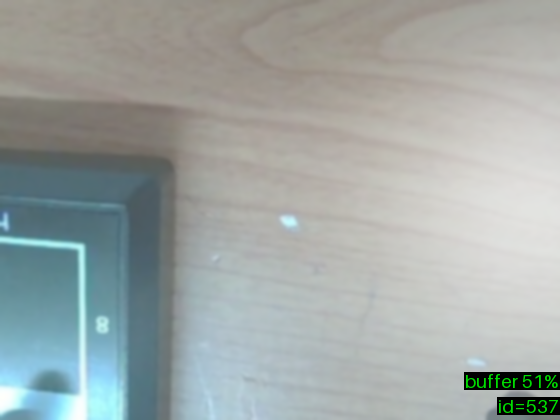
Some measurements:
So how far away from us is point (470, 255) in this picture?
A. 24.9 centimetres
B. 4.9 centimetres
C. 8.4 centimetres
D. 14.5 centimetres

D.

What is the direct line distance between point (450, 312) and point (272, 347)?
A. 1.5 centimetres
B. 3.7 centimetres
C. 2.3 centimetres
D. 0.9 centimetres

B.

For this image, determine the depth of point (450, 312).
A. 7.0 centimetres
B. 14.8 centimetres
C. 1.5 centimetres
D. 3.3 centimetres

B.

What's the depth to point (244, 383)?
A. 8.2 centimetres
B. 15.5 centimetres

B.

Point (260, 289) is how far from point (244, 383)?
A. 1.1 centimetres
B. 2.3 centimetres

B.

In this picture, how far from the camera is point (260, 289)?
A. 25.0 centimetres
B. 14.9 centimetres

B.

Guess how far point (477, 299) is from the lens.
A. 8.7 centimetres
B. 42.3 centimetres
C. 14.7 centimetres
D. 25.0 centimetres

C.

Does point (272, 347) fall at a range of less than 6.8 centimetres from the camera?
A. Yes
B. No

B.

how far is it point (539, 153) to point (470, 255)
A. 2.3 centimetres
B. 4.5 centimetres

A.

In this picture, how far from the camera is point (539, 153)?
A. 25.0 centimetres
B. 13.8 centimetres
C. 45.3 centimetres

B.

